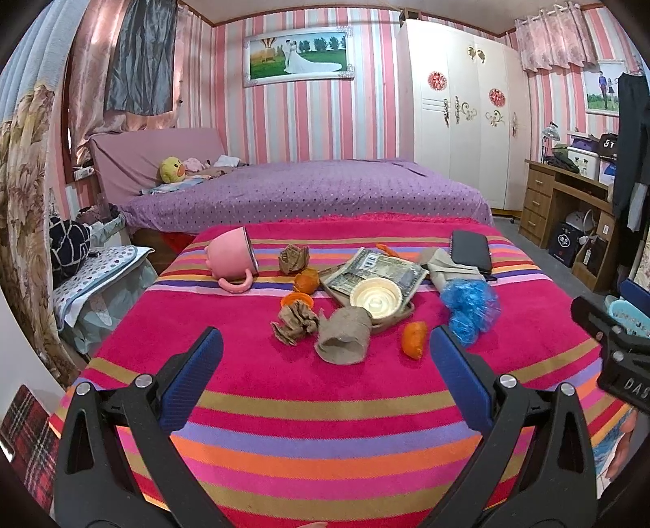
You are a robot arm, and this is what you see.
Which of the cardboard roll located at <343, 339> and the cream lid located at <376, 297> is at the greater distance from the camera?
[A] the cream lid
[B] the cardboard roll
[A]
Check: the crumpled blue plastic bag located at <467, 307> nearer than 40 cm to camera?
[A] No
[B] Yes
[B]
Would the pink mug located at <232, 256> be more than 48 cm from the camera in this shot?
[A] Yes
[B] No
[B]
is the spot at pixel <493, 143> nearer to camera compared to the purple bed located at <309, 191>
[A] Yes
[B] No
[B]
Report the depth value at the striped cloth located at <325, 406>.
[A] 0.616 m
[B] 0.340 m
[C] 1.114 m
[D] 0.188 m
[D]
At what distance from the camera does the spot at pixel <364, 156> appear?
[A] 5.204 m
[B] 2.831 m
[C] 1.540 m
[B]
